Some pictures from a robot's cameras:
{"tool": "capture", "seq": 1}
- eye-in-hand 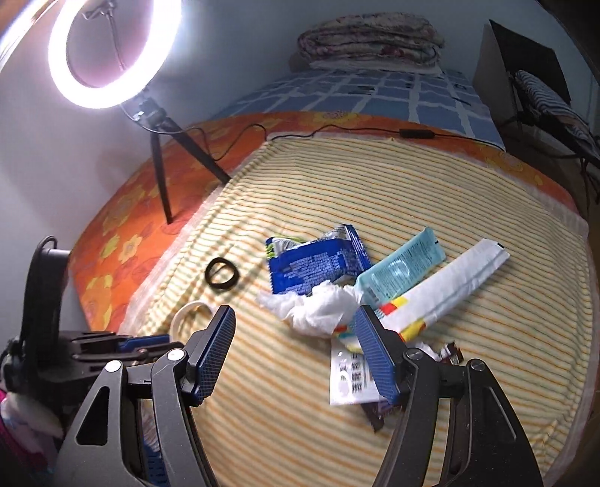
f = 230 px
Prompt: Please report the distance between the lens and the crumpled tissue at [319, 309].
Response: Somewhere near 6.2 inches.

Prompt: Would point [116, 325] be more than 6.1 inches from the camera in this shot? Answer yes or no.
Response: yes

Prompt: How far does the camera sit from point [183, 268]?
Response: 10.4 inches, roughly.

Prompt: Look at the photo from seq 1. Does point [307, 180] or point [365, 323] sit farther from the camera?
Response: That would be point [307, 180].

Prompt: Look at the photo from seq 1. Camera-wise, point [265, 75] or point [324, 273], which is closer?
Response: Pretty sure it's point [324, 273].

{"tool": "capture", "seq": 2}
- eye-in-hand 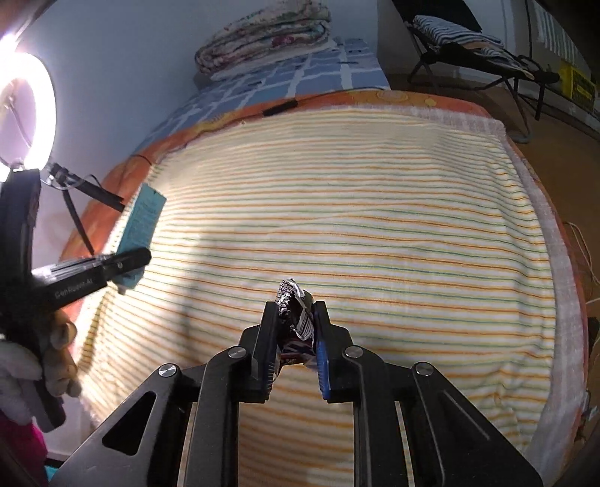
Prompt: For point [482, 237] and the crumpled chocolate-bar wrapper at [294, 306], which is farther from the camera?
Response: I'd go with point [482, 237].

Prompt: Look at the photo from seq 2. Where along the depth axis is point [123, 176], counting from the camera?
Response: I'd say 20.9 inches.

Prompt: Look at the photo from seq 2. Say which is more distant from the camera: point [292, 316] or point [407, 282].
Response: Point [407, 282] is farther.

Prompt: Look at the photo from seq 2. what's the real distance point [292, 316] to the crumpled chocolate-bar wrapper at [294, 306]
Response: I get 0.2 inches.

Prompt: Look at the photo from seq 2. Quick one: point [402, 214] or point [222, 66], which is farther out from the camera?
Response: Farther: point [222, 66]

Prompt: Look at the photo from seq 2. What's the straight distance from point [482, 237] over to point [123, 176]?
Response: ~31.8 inches

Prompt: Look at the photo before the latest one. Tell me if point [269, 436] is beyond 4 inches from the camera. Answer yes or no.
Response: yes

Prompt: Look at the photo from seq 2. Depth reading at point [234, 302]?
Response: It's 7.2 inches away.

